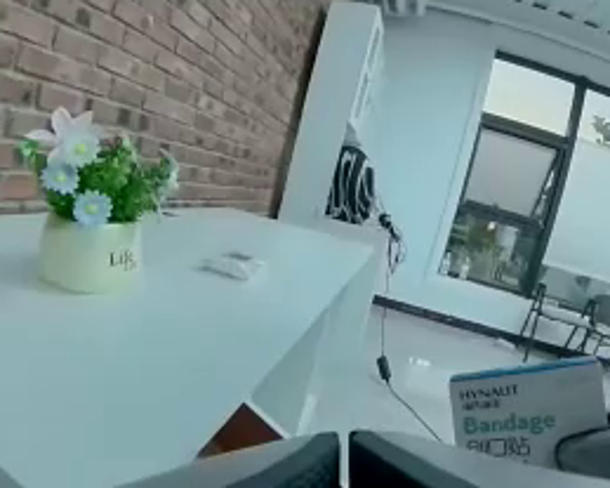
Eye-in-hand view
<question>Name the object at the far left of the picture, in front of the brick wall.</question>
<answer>It is a pale pot of artificial-looking flowers with green leaves.</answer>
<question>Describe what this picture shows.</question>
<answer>A tilted view of a bright room shows a white table with a potted flower arrangement and a small pale packet on it, a brick wall behind, a window and chairs to the right, and a bandage box near the dark gripper at the bottom.</answer>
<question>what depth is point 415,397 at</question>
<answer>approximately 1.64 m</answer>
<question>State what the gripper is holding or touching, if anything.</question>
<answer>Nothing is between the gripper's jaws at the bottom of the picture, though a bandage box is close by on the right.</answer>
